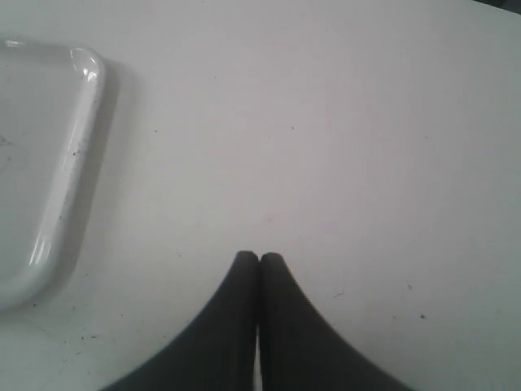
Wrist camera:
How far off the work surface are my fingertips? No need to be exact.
The tips are 128 mm up.
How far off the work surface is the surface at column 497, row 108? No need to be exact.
Its height is 0 mm.
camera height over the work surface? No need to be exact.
The camera is at 248 mm.
